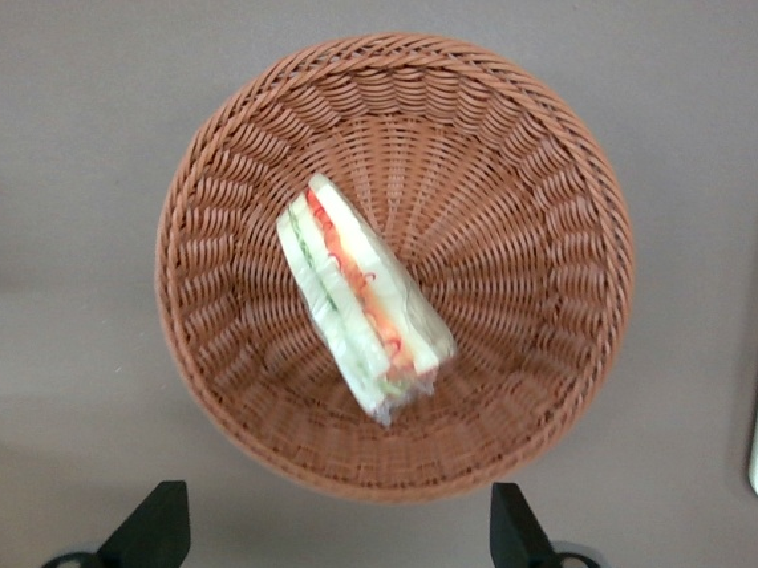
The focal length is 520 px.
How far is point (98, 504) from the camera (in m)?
0.429
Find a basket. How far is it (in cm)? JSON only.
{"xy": [538, 199], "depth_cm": 33.9}
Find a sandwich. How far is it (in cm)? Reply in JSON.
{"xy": [359, 305], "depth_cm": 27.5}
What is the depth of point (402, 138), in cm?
33.5
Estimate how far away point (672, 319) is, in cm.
37.3
